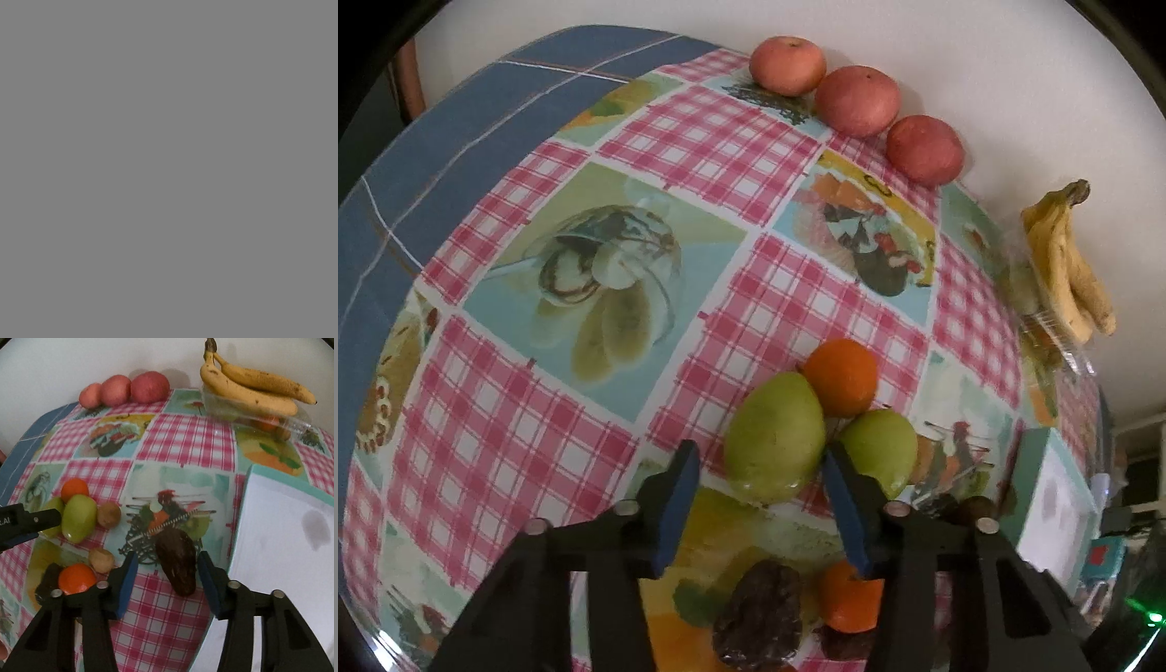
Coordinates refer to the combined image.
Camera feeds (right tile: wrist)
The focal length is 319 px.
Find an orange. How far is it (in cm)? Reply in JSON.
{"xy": [841, 378], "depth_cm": 13.2}
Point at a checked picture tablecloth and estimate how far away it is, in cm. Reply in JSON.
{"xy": [545, 414], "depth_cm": 11.6}
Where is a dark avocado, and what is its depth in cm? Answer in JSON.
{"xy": [760, 616], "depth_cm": 10.0}
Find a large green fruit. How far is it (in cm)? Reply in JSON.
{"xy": [776, 437], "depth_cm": 11.1}
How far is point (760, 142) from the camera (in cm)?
18.9
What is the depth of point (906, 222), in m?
0.21
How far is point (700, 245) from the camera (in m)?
0.16
